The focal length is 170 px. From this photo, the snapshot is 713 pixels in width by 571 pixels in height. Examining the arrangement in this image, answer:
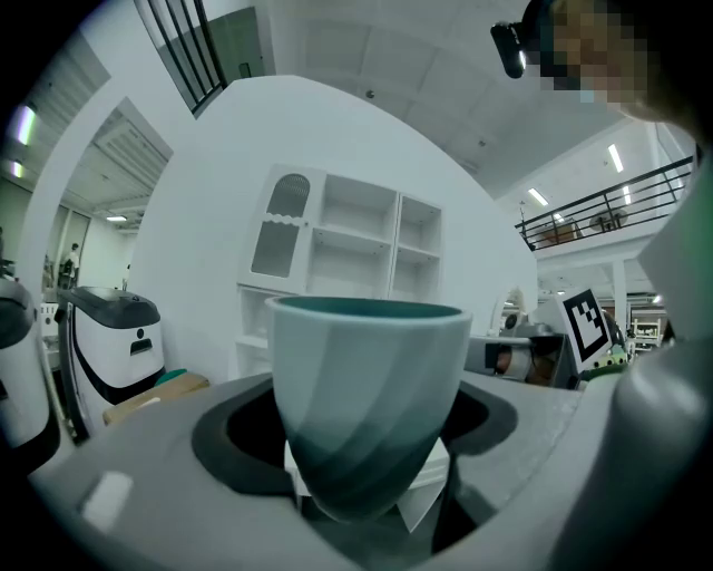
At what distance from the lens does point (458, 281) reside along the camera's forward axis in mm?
1193

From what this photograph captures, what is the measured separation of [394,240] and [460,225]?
84.1 cm

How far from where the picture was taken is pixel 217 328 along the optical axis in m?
0.82

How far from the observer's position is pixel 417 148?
3.980 feet

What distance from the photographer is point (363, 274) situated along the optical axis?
3.348 feet

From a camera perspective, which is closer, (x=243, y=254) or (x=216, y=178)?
(x=243, y=254)

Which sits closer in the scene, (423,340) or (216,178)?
(423,340)

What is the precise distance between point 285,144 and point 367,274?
1.15m

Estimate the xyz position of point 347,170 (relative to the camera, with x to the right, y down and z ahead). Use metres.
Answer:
(-0.075, -0.826, 1.054)

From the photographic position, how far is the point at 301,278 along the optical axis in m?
0.71

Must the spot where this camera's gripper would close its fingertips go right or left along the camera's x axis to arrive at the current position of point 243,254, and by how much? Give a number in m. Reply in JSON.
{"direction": "left", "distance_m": 0.520}

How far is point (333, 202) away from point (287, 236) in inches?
18.09

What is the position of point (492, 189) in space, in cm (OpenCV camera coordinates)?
(322.1, -231.7, 302.7)

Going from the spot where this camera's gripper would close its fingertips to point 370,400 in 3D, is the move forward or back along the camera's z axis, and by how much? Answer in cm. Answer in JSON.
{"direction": "back", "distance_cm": 6.3}

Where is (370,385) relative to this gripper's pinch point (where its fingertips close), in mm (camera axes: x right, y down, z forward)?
(-4, -24, -64)

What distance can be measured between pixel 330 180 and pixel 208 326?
3.651ft

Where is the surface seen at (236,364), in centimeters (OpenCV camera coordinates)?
(-56.2, 36.3, 64.3)

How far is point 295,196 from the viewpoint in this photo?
73.2 cm

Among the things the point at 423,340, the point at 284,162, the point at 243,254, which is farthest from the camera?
the point at 284,162

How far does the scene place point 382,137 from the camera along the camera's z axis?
114.6 cm

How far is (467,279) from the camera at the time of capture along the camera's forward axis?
47.80 inches

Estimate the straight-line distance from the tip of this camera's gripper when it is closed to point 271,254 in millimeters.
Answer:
733

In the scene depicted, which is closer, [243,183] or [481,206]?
[243,183]

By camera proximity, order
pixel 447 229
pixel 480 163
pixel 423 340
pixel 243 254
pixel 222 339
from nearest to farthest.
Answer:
pixel 423 340, pixel 243 254, pixel 222 339, pixel 447 229, pixel 480 163

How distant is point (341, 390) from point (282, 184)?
0.94 meters

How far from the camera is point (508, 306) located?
1.22m

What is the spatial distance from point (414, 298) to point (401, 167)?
1.03 metres
